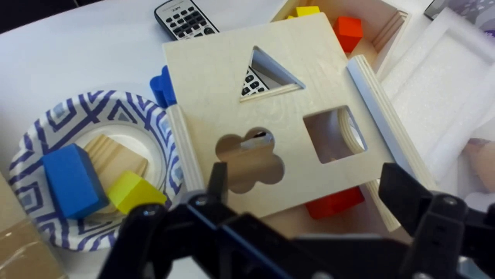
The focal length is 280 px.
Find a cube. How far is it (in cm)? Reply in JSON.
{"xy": [349, 33], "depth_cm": 32.3}
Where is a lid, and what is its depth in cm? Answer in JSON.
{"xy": [205, 73], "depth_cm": 18.9}
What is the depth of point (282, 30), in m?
0.207
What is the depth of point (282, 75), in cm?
20.3
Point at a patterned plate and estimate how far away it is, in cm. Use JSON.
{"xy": [57, 120], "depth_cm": 27.6}
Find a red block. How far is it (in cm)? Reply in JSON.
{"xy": [335, 202], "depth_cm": 23.5}
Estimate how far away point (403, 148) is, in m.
0.176
